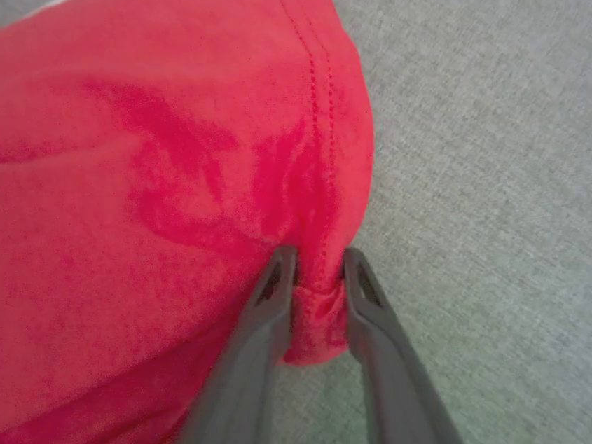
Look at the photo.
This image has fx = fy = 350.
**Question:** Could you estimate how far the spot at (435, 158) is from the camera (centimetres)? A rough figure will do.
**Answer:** 10 cm.

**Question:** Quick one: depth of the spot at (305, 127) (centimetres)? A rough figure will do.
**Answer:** 10 cm.

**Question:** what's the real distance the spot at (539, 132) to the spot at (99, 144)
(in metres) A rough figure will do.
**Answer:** 0.13 m.

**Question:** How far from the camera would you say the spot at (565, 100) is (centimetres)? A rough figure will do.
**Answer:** 11 cm.

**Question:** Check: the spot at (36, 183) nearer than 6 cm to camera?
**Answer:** No.

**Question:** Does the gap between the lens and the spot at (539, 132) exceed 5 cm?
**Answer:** Yes.

